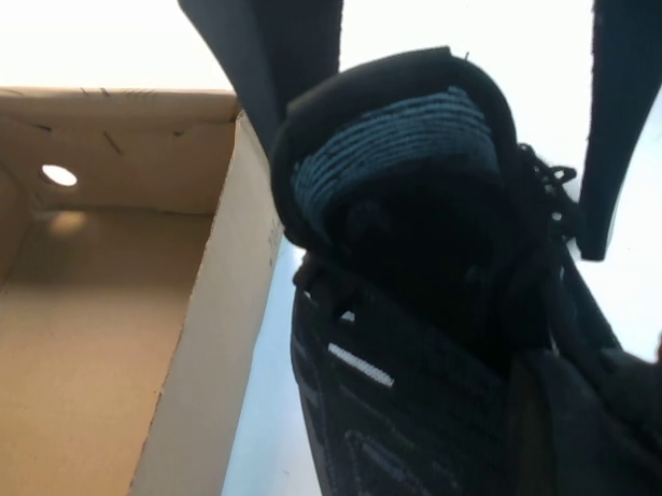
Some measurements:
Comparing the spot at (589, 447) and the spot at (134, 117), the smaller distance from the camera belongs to the spot at (589, 447).
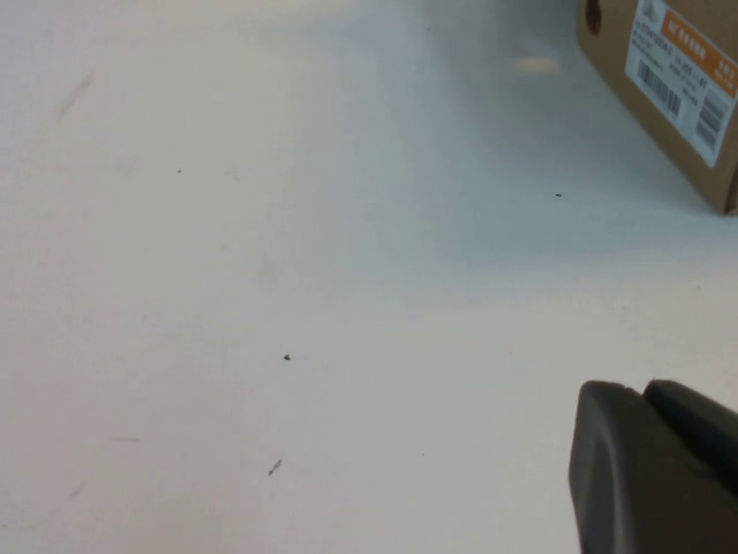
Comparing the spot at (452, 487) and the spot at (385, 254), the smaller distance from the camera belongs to the spot at (452, 487).
